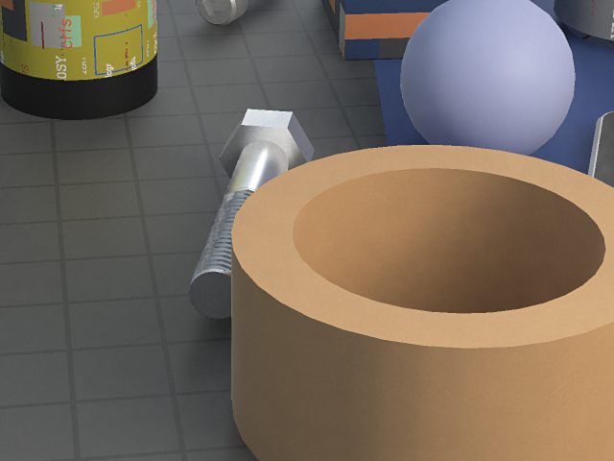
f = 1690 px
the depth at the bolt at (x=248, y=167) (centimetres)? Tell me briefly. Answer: The range from the camera to the bolt at (x=248, y=167) is 50.8 cm.
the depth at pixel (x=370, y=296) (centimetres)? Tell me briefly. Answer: The range from the camera to pixel (x=370, y=296) is 45.8 cm.
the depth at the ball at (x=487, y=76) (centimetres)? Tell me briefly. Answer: The range from the camera to the ball at (x=487, y=76) is 52.3 cm.
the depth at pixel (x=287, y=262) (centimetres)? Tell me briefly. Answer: The range from the camera to pixel (x=287, y=262) is 39.6 cm.
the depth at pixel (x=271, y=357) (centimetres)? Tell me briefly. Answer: The range from the camera to pixel (x=271, y=357) is 39.0 cm.
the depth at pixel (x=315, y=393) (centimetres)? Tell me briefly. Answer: The range from the camera to pixel (x=315, y=393) is 38.2 cm.
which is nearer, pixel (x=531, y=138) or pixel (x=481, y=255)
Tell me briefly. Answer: Comparing pixel (x=531, y=138) and pixel (x=481, y=255), the smaller distance from the camera belongs to pixel (x=481, y=255).
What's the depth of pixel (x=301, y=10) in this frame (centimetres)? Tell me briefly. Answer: The z-distance from the camera to pixel (x=301, y=10) is 68.9 cm.
